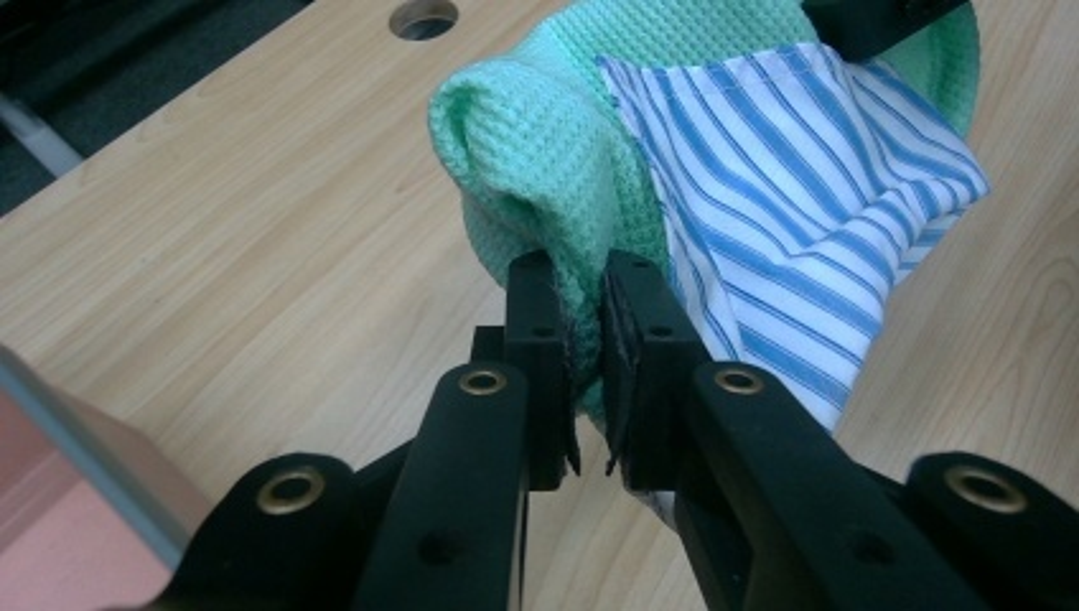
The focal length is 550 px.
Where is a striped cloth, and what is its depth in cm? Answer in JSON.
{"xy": [818, 176], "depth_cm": 12.1}
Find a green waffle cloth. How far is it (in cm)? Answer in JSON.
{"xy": [538, 151], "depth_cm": 9.7}
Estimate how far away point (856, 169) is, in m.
0.121
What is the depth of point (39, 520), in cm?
23.3
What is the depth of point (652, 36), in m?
0.129
